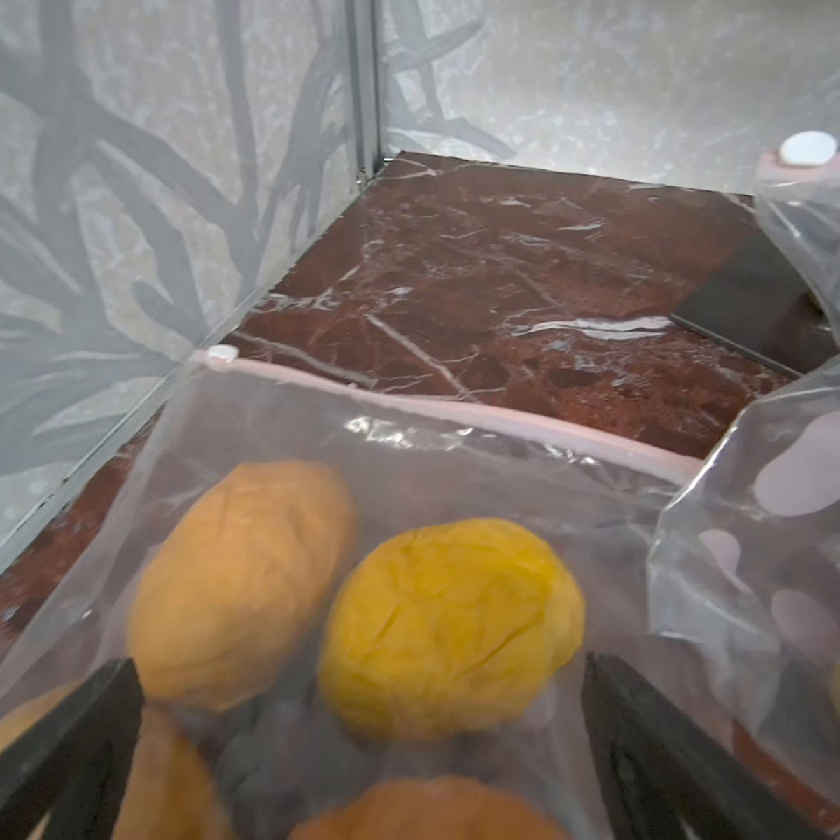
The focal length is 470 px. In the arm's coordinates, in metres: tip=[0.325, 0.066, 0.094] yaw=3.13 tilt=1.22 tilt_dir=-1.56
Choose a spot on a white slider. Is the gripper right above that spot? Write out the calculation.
White slider: pixel (222, 354)
Spot straight below the gripper: (379, 764)
Error right in the picture ≈ -0.080 m
Error up in the picture ≈ 0.173 m
Picture right, in the arm's axes = (cos(yaw), sin(yaw)) = (cos(3.13), sin(3.13)) = (-1.000, 0.012)
Picture up, in the arm's axes = (-sin(yaw), cos(yaw)) = (-0.012, -1.000)
Move = error right × picture right + error up × picture up = -0.080 × (-1.000, 0.012) + 0.173 × (-0.012, -1.000) = (0.078, -0.174) m
New position = tip + move = (0.325, 0.066) + (0.078, -0.174) = (0.403, -0.108) m
Distance to move = √(0.078² + (-0.174)²) = 0.191 m
Lined up (within 0.02 m)? 0.191 ≥ 0.02, so no
